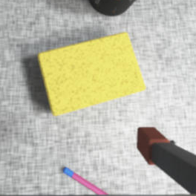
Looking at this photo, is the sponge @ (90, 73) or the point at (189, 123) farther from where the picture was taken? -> The point at (189, 123).
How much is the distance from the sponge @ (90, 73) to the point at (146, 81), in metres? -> Roughly 0.096 m.
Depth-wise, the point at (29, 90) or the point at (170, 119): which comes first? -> The point at (29, 90).
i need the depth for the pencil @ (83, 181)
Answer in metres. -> Roughly 0.271 m.
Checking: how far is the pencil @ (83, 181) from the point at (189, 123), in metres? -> Roughly 0.159 m.
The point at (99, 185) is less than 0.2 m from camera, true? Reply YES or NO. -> NO.
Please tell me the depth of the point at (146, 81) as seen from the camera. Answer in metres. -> Roughly 0.299 m.
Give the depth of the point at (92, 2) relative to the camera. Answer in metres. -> Roughly 0.266 m.
